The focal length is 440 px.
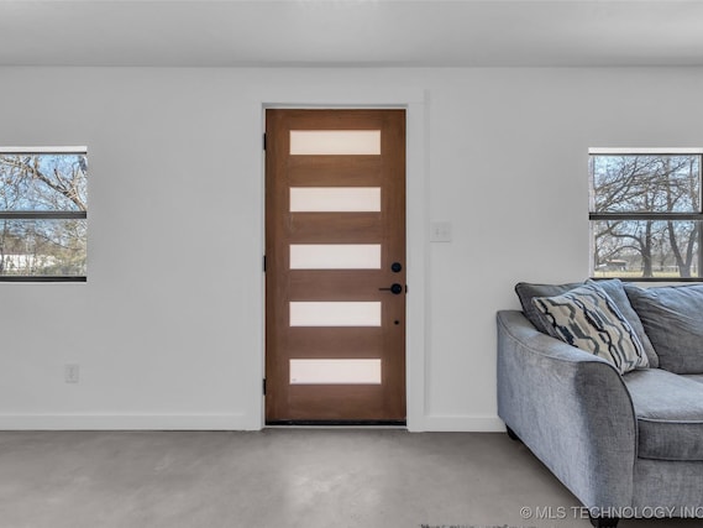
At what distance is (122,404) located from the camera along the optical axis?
284cm

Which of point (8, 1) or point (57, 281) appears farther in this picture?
point (57, 281)

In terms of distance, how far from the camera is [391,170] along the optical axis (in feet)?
9.48

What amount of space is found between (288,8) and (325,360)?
2.06m

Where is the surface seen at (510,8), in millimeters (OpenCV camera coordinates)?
(780, -1252, 2136)

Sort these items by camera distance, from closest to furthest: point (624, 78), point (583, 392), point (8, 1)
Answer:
point (583, 392) < point (8, 1) < point (624, 78)

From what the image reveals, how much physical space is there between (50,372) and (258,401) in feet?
4.53

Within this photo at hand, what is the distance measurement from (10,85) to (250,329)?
2.23 meters

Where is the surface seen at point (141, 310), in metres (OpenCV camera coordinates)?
(-1.37, 0.31, 2.85)

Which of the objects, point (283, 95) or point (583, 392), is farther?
point (283, 95)

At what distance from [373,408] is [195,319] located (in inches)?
51.6

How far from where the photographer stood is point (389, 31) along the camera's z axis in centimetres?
237

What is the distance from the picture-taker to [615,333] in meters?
2.18

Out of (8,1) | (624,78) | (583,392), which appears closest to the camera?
(583,392)

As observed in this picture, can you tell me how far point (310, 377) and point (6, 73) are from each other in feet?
9.21

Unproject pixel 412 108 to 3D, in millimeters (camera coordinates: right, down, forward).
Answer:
(394, -1014, 2843)

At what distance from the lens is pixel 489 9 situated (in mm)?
2152

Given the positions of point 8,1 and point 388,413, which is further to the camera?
point 388,413

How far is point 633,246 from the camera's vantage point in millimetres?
2984

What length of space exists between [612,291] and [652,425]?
1050 millimetres

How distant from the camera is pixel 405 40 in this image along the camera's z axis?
2.47 meters

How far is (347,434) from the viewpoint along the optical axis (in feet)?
8.99

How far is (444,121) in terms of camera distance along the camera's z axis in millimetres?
2837
